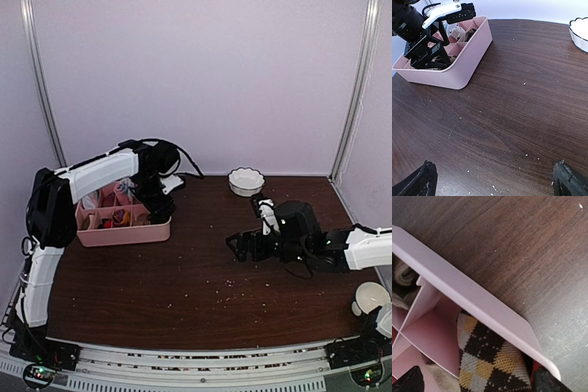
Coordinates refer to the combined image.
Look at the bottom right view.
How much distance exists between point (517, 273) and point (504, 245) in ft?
0.100

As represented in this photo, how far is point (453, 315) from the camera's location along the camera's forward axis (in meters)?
0.171

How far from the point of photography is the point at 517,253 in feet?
0.500

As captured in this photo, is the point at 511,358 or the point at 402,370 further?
the point at 402,370

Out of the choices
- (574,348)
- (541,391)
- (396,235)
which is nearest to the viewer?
(541,391)

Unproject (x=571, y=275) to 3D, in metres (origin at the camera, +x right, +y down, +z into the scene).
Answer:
(0.085, -0.019, 0.149)

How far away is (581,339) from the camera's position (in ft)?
0.531

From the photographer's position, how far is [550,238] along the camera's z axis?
0.475ft

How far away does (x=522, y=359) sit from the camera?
0.307ft

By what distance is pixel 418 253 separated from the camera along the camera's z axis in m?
0.105

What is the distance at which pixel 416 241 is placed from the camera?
0.472ft

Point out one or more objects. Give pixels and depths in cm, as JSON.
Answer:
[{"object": "pink tray", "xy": [463, 295], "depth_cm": 8.5}, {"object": "socks", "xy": [489, 362], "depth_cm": 9.6}]

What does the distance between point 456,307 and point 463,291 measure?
0.261 feet

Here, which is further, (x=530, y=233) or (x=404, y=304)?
(x=530, y=233)

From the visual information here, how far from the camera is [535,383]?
0.086m

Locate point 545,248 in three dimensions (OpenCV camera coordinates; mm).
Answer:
(56, -46, 147)

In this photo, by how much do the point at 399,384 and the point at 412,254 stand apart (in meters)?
0.076

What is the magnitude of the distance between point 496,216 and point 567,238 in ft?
0.253
